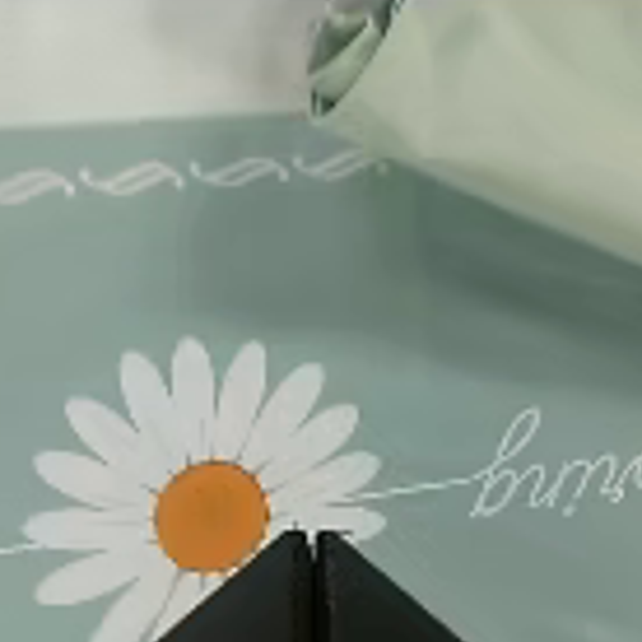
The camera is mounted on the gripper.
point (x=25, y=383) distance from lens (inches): 13.6
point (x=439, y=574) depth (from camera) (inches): 15.3
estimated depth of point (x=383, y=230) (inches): 15.0
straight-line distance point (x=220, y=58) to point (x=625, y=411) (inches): 7.5
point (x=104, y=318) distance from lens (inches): 13.9
